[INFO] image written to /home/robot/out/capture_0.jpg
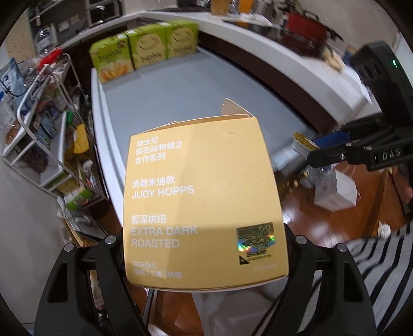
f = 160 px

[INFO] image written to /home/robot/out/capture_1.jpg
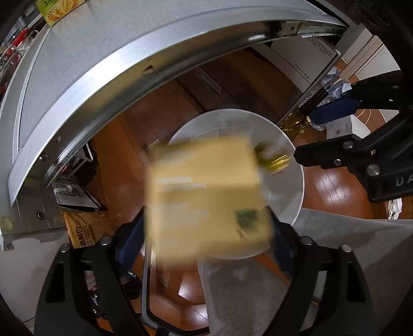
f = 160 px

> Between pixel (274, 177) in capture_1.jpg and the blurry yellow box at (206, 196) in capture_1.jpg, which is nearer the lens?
Looks like the blurry yellow box at (206, 196) in capture_1.jpg.
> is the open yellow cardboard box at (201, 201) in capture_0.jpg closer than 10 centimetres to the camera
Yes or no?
Yes.
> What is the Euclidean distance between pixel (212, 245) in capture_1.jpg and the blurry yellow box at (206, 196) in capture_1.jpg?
Straight line: 2.1 centimetres.
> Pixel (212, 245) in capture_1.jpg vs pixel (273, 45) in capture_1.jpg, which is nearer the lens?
Going with pixel (212, 245) in capture_1.jpg.
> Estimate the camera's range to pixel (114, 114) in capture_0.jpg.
That's 27.8 centimetres.
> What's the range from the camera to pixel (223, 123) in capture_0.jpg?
Close to 8.1 centimetres.
